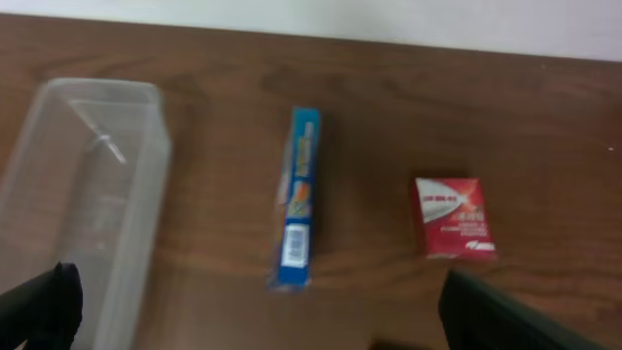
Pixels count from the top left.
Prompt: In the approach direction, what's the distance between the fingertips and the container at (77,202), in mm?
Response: 306 millimetres from the fingertips.

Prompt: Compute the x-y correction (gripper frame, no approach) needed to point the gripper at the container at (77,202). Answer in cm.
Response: The gripper should go 22.3 centimetres left and 15.5 centimetres down.

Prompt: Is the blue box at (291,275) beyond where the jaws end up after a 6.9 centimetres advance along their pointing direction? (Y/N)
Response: Y.

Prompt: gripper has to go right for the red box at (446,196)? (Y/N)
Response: Y.

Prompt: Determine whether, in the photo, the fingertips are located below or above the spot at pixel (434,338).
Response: The fingertips appear above the spot at pixel (434,338) in the photo.

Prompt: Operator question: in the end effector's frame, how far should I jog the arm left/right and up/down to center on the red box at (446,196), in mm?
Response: In the end effector's frame, pointing the fingers straight at the red box at (446,196) calls for a shift of 204 millimetres right and 130 millimetres down.

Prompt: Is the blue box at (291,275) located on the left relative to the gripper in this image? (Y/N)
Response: N.

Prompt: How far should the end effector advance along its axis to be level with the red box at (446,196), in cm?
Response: The red box at (446,196) is 27.8 centimetres ahead.

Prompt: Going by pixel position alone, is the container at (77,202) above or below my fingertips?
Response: The container at (77,202) appears above the fingertips in the 2D image.

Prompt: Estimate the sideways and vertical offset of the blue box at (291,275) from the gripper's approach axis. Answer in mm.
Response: To line the gripper up with the blue box at (291,275) in its own frame, it should move 26 millimetres right and 141 millimetres down.

